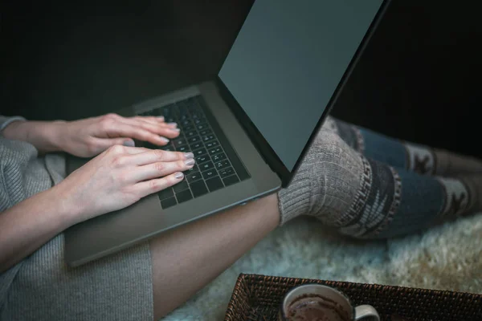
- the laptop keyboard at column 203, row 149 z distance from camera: 121.9 cm.
